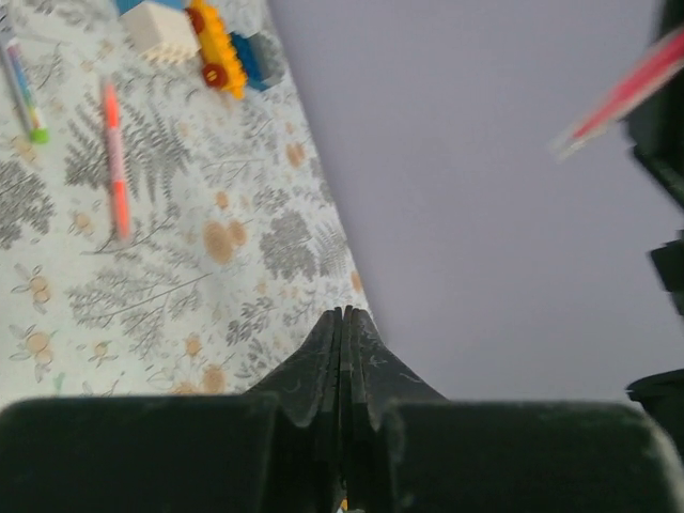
Prompt: Report the depth value at the point at x=364, y=104. [centimeters] No need to be exact. Say it as you would aloud.
Response: eighty centimetres

Prompt: How much distance lies between the point at x=322, y=168 and the point at x=123, y=273, point to point (centimeters)? No need to be exact. Say it as you would aloud.
Response: fifty-one centimetres

Prompt: Could you tell me how far apart the point at x=600, y=388 and the point at x=364, y=104 really are (centimeters)? No need to be exact. Say it as you would aloud.
Response: sixty-two centimetres

Prompt: Camera distance of the point at x=123, y=273 (centimeters)? No need to be exact. Say it as you would aloud.
Response: thirty-five centimetres

Prompt: Say which is nearer to the lens: the point at x=487, y=473 or the point at x=206, y=52.
Response: the point at x=487, y=473

Prompt: Check whether the distance from the camera to the point at x=600, y=388 exceeds 100 centimetres.
Response: no

